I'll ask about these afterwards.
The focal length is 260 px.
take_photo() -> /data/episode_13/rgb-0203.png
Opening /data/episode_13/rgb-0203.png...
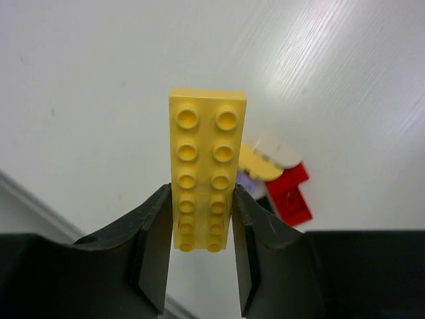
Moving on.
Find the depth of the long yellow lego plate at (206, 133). 110 millimeters
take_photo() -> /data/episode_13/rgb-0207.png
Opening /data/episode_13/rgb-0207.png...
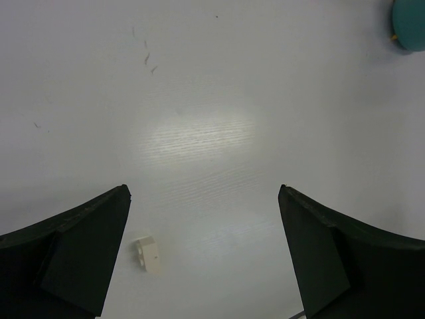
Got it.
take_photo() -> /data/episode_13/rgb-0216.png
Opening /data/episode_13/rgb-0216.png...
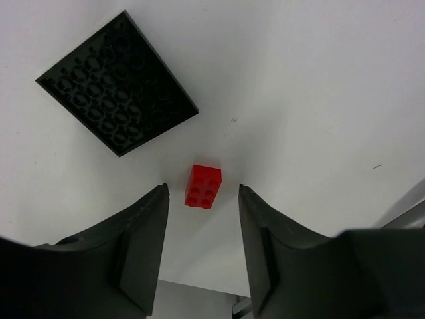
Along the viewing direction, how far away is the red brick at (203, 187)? 141 millimeters
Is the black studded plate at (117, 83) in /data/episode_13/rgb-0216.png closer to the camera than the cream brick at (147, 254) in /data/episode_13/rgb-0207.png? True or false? True
